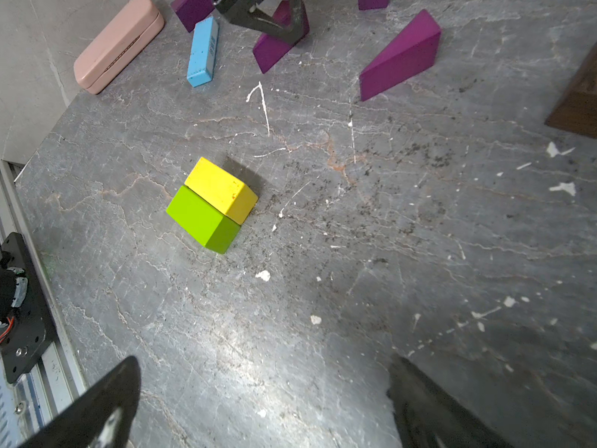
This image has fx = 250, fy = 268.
What is the distance between the point at (463,208) and the point at (467,337), measured point to point?
(A) 2.0 inches (B) 3.0 inches (C) 6.4 inches (D) 4.4 inches
Answer: (B)
What's the distance from my viewpoint to the point at (458,128)?
(A) 10.9 inches (B) 5.5 inches (C) 3.9 inches (D) 7.8 inches
Answer: (D)
From this vantage point, how far off is the point at (109,338)?
(A) 29.9 inches (B) 16.5 inches (C) 5.0 inches (D) 9.0 inches
Answer: (D)
Need depth of the point at (467,337) from the camera.
(A) 6.3 inches (B) 3.3 inches
Answer: (A)
Measure how much further back the point at (305,300) is relative to the point at (454,324).
(A) 1.1 inches (B) 0.6 inches
Answer: (A)
Tell me the distance between the camera and the point at (376,300).
(A) 3.4 inches (B) 1.6 inches (C) 7.0 inches (D) 0.8 inches
Answer: (C)
